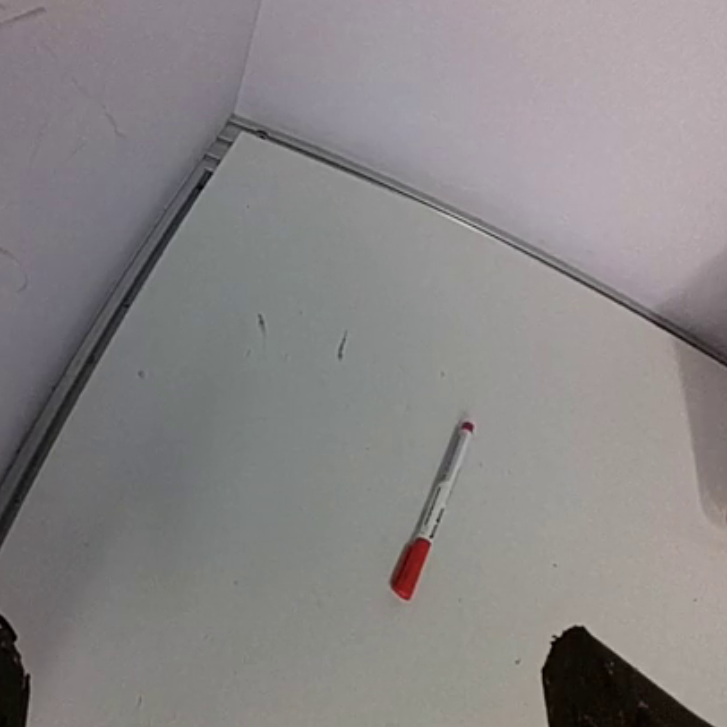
Q1. To bring the whiteboard at (221, 645) to the middle of the view, should the viewport pan right or left?
A1. left

Q2. To put the whiteboard at (221, 645) at the image centre by turning the camera, should the camera turn right or left?
A2. left

